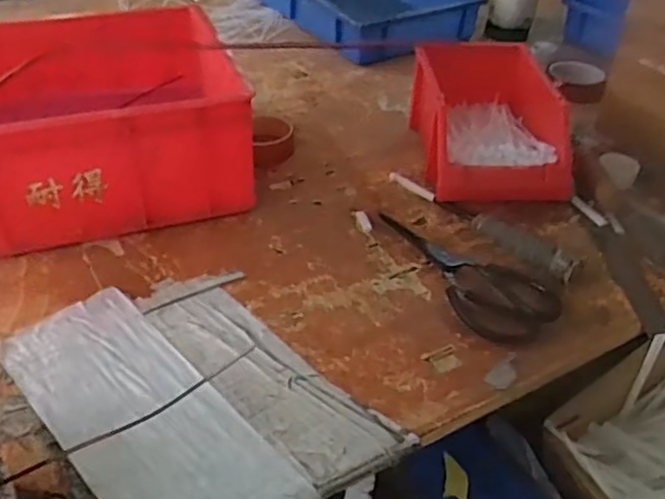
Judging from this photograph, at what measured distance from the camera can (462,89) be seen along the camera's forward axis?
0.949 meters

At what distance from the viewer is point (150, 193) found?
27.71 inches

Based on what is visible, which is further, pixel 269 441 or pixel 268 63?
pixel 268 63

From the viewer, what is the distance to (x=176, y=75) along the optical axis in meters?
0.908

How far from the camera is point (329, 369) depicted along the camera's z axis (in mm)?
575

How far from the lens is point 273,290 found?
65.7 centimetres

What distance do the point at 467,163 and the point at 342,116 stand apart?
0.886 ft

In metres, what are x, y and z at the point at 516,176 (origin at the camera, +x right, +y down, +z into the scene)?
(0.212, -0.084, 0.751)

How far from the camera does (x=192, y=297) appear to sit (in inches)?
25.23

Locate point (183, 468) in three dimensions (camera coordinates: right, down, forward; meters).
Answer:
(-0.112, 0.165, 0.494)

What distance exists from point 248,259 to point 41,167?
0.225 m

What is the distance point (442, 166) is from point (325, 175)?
0.160 meters

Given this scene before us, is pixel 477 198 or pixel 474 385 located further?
pixel 477 198

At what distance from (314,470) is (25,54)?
71.3 centimetres

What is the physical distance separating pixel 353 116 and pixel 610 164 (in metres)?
0.361

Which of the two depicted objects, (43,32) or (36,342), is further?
(43,32)

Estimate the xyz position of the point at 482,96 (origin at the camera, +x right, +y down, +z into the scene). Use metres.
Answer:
(0.214, -0.219, 0.934)

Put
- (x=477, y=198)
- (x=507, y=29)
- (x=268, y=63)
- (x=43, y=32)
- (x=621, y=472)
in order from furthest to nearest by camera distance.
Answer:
(x=507, y=29) > (x=268, y=63) > (x=43, y=32) > (x=477, y=198) > (x=621, y=472)

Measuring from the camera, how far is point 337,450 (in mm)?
508

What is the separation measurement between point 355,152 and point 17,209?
0.423 metres

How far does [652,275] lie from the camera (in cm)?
68.9

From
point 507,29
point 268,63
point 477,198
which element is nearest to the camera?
point 477,198

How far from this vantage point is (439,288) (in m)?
0.658
